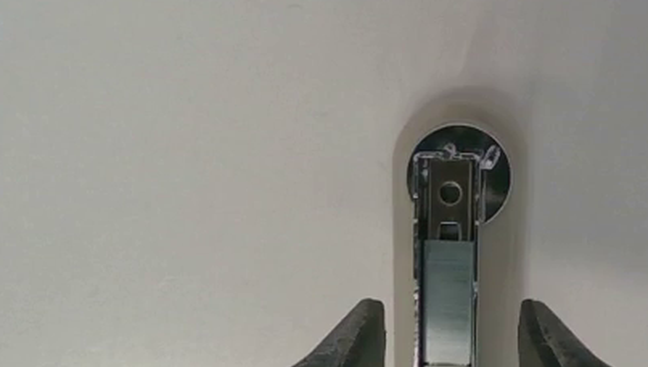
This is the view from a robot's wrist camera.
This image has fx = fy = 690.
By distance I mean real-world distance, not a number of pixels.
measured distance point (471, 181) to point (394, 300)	5.2 cm
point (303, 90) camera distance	20.4 cm
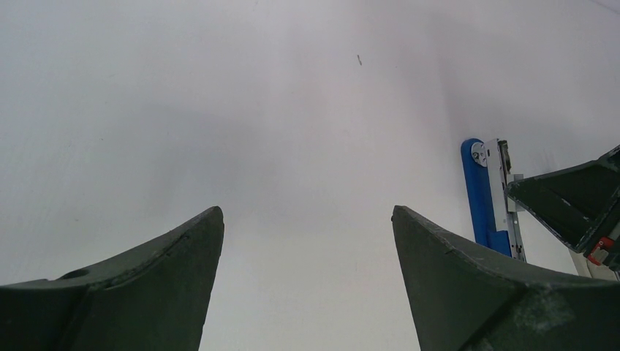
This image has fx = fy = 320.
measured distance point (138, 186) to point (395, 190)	21.5 cm
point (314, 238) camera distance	25.5 cm
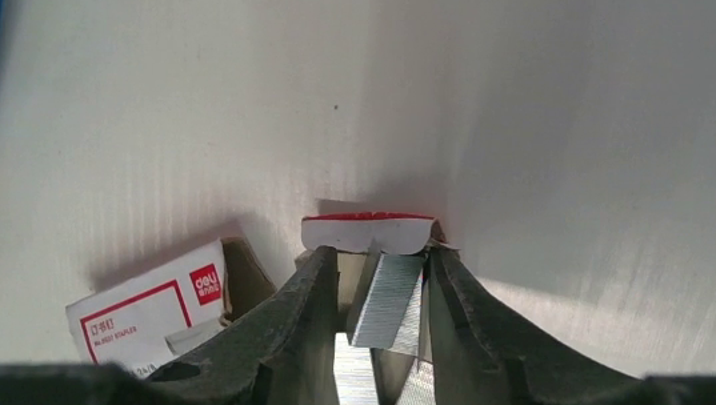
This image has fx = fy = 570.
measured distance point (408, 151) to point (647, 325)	7.4 cm
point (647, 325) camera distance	14.0 cm
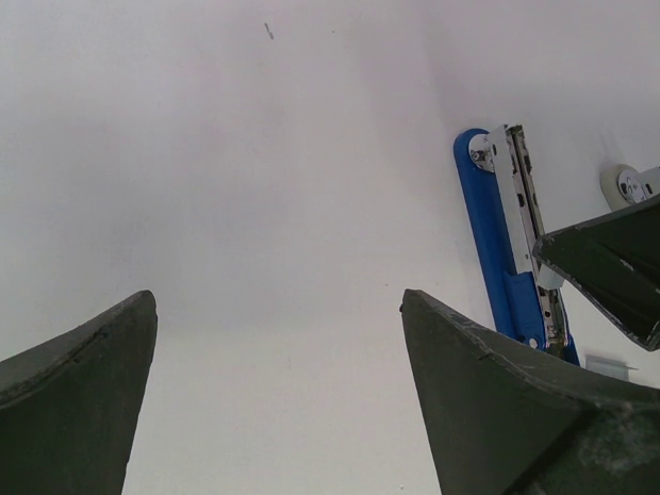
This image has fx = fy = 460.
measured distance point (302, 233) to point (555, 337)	15.4 cm
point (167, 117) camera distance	25.5 cm
